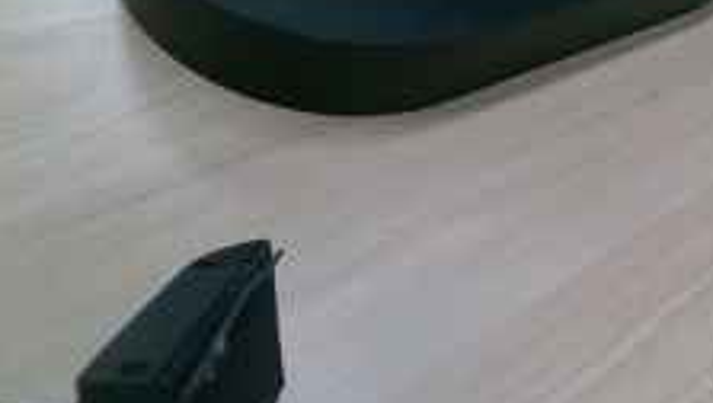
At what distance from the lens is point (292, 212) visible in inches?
7.83

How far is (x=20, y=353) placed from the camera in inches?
6.47

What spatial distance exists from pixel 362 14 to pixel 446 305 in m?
0.12

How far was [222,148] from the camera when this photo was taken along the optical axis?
20.9 centimetres

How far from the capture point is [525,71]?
9.89 inches

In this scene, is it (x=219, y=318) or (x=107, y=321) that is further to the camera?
(x=107, y=321)

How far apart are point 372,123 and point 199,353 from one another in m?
0.16

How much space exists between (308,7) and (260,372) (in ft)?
0.60

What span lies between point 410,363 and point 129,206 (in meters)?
0.09

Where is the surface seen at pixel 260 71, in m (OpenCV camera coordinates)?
(-0.028, -0.038, 0.213)

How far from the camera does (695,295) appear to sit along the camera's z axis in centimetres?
20.0

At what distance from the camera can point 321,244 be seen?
0.635 ft

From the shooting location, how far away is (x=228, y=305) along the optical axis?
0.09m

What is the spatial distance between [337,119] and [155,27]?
6.2cm

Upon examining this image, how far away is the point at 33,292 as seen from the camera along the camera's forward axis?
0.571ft

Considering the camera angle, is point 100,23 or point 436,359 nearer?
point 436,359

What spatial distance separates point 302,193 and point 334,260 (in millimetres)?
24

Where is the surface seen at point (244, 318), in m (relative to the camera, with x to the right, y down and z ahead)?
(-0.014, 0.015, 0.088)

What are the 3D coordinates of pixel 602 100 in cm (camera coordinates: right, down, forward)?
(9.1, -3.7, 25.0)

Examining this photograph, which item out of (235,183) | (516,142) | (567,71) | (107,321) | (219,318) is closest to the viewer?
(219,318)

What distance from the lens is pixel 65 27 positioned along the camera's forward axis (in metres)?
0.23

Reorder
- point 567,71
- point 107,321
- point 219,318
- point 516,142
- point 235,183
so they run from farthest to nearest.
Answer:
point 567,71
point 516,142
point 235,183
point 107,321
point 219,318

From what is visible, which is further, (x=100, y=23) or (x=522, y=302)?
(x=100, y=23)
